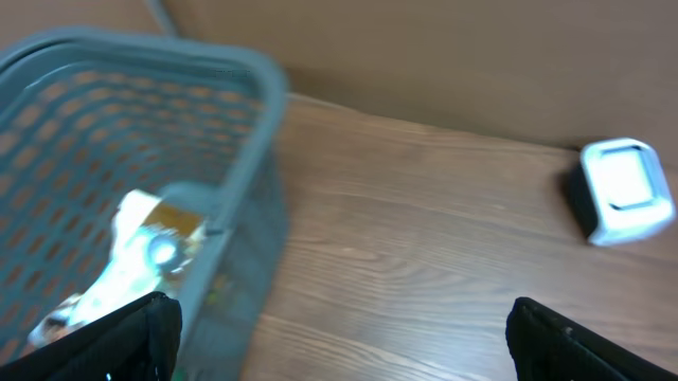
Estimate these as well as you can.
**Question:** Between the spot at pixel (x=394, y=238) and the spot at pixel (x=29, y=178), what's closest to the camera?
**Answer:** spot at pixel (x=29, y=178)

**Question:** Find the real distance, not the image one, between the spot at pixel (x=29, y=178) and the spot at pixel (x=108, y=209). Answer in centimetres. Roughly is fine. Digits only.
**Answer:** 11

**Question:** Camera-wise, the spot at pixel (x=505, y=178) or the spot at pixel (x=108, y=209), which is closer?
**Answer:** spot at pixel (x=108, y=209)

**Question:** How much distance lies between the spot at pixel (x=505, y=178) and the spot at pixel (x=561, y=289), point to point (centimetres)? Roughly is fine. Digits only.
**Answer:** 18

